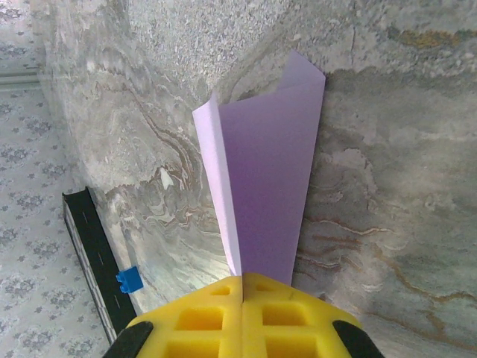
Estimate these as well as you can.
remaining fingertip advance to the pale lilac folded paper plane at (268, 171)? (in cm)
3.5cm in the pointing direction.
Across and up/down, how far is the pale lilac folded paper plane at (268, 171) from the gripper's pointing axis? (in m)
It's 0.010m to the right and 0.026m up in the gripper's frame.
